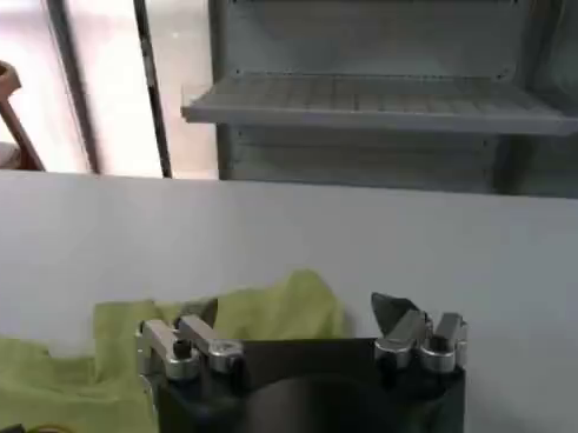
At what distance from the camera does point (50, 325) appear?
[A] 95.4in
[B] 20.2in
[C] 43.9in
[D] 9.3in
[D]

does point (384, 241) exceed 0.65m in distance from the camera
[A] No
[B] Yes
[A]

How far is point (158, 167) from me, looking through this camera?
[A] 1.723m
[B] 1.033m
[A]

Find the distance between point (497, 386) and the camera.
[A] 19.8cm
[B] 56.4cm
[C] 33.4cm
[A]

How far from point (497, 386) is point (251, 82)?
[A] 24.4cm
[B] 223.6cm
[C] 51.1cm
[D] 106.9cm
[D]

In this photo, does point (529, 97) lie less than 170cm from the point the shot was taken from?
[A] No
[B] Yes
[B]

